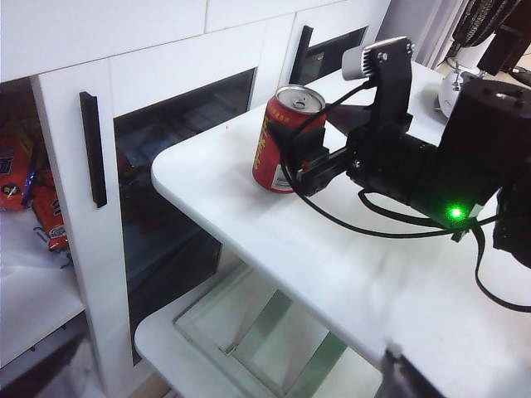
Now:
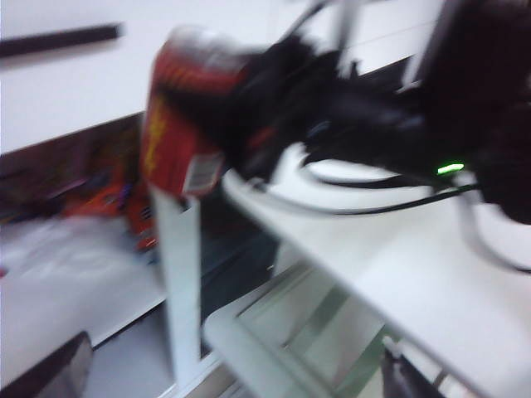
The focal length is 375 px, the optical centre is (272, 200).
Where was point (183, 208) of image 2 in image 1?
[100, 203]
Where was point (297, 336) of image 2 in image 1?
[242, 340]
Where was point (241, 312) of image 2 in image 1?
[178, 316]
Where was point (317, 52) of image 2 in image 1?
moved
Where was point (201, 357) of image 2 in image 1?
[134, 365]
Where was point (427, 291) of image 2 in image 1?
[392, 299]
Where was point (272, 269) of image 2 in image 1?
[214, 263]
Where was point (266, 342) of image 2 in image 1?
[208, 348]
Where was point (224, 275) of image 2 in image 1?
[158, 275]
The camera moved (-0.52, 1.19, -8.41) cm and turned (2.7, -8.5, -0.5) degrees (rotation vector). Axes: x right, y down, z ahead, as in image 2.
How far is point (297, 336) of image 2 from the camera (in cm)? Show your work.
In image 1: (242, 340)
Lens distortion: small
Without the rotation = (242, 340) rotated by (-2.7, 8.5, 0.5) degrees = (296, 360)
Disparity in y = 360 − 336 = 24 px
Pixels from centre = 360 − 200 = 160 px
Depth = (focal length × move down − pixels from centre × move ahead) / disparity = (375 × 1.19 − 160 × (-8.41)) / 24 = (446.25 − (-1345.6)) / 24 = 1791.85 / 24 = 74.7 cm
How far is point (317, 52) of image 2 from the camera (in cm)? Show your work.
In image 1: it moved, so can't triangulate
Depth ≈ 23.4 cm
